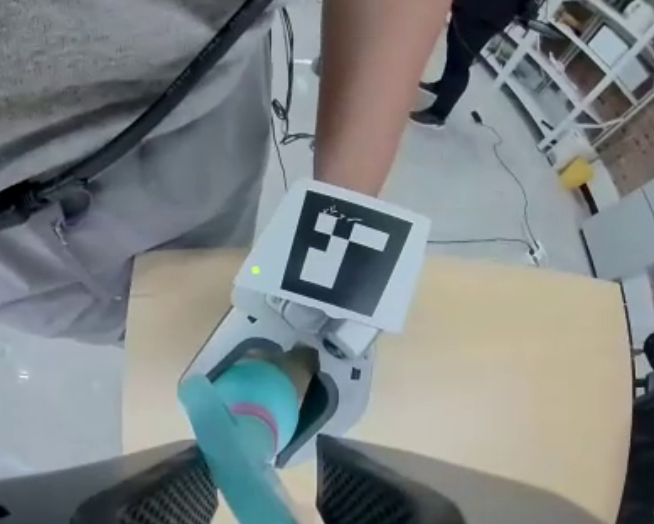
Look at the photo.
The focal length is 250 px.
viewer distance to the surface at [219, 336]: 0.152 m
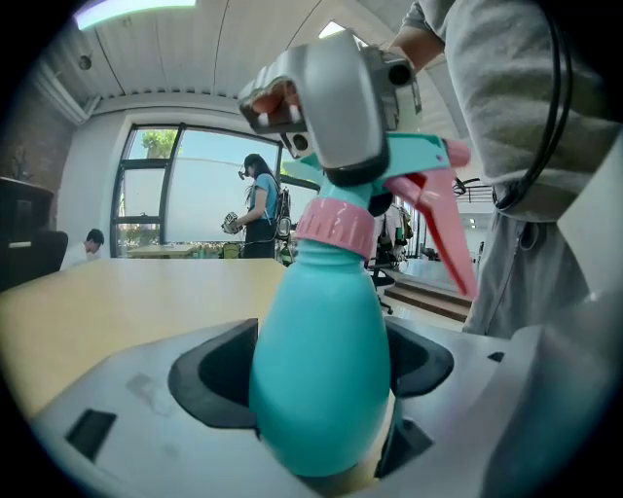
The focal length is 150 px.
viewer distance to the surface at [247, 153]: 2.151 m
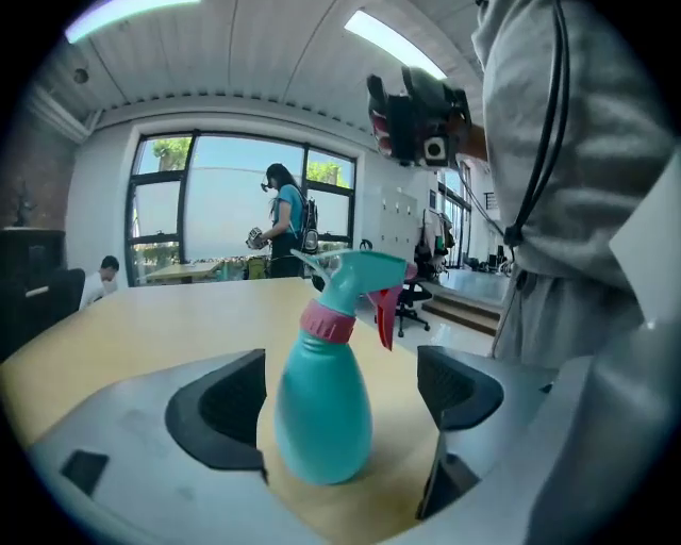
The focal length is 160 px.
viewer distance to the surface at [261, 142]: 1.933 m
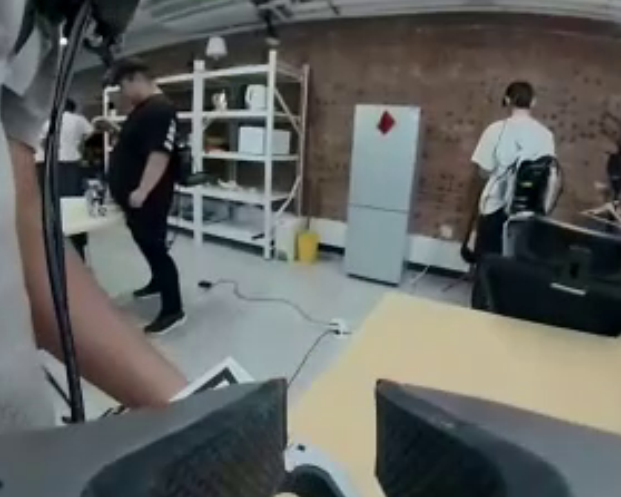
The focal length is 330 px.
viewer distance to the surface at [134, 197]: 1.599 m
